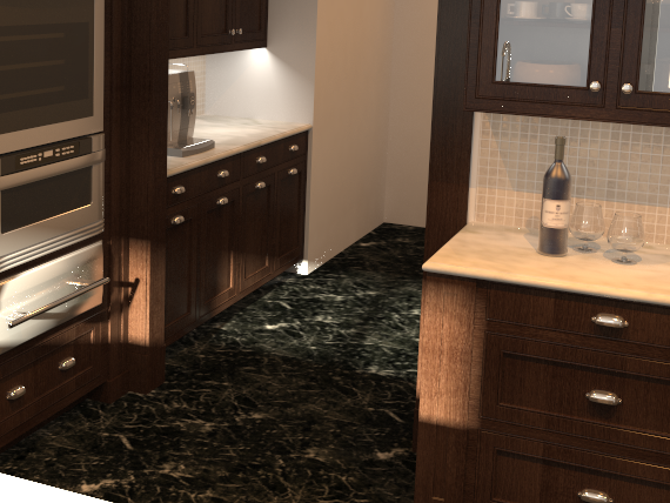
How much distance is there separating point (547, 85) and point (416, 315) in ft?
8.22

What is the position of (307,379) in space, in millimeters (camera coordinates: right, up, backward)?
(-125, -557, -4676)

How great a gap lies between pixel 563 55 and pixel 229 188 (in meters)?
2.25

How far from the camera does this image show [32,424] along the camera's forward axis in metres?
3.81

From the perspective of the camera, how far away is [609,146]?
3.54 meters

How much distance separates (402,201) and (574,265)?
435 centimetres

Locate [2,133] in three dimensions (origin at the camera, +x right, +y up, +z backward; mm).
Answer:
(-1104, 389, -3372)

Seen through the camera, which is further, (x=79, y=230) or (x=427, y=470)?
(x=79, y=230)

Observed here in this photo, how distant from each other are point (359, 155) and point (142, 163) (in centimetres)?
291

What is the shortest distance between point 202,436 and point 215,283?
1199 millimetres

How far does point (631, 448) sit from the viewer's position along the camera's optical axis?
10.3 ft

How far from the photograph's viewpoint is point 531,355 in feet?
10.4

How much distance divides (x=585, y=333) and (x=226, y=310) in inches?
108

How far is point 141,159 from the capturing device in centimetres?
416

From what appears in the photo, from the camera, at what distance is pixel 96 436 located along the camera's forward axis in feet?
13.1

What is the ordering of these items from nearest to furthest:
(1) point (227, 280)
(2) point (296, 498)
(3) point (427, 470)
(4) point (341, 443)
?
(3) point (427, 470), (2) point (296, 498), (4) point (341, 443), (1) point (227, 280)

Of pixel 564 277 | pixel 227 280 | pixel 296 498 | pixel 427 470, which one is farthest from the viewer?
pixel 227 280

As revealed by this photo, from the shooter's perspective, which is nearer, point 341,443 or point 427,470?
point 427,470

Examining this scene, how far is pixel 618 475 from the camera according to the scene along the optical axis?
10.4 ft

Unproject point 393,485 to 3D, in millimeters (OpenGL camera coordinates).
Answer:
(199, -813, -3773)

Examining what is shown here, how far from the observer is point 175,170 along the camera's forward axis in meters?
4.49

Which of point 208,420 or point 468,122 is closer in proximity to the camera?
point 468,122

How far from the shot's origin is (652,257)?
3376mm
